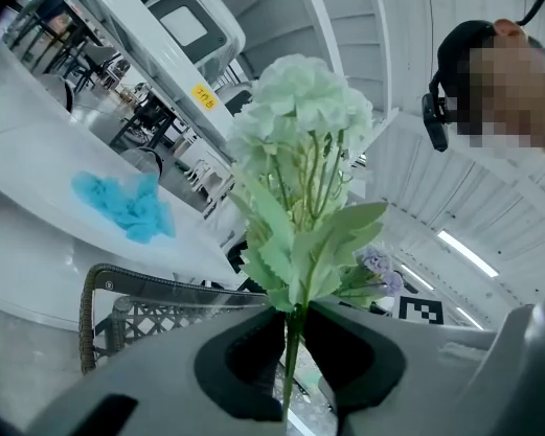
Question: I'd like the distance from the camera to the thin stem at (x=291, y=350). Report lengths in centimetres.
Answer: about 9.0 centimetres

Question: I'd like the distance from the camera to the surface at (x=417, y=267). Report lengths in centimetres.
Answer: about 304.3 centimetres

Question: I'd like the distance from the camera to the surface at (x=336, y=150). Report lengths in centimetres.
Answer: about 8.9 centimetres

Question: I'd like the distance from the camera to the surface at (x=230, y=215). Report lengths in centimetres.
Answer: about 98.5 centimetres

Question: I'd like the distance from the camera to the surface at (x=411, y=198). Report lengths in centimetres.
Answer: about 207.7 centimetres

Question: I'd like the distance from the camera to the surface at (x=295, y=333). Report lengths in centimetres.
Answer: about 9.1 centimetres

